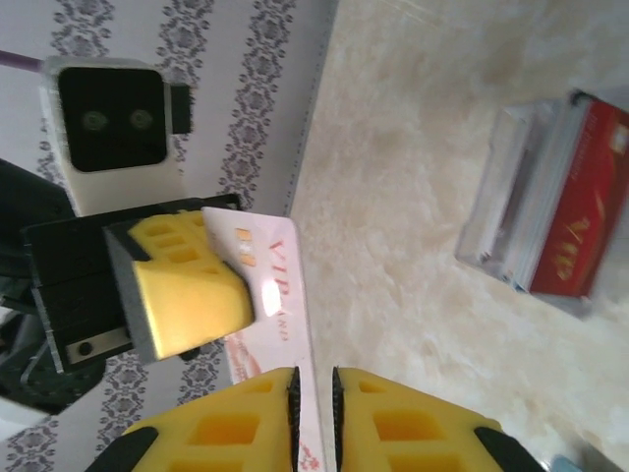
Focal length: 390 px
- How far left or right of the fingertips is the red card at (x=580, y=216) (cm)?
- 11.9cm to the right
- on the wrist cam picture how far up or down is the red card at (x=580, y=216) from where the fingers aim
In cm, please.
- 0.7cm up
- how far forward must the claw go to be level with the red card at (x=580, y=216)
In cm, please.
- 9.0cm
